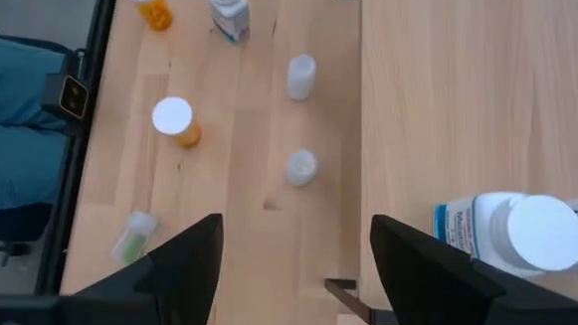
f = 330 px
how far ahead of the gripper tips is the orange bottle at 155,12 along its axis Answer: 370 mm along the approach axis.
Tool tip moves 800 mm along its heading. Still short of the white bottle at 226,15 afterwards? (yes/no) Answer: No.
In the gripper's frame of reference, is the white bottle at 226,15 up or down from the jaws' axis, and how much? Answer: Shift 97 mm up.
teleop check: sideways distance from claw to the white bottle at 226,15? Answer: For the white bottle at 226,15: 61 mm left.
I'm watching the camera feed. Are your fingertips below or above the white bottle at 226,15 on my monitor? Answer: In the frame, the fingertips are below the white bottle at 226,15.
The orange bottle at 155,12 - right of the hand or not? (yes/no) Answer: No.
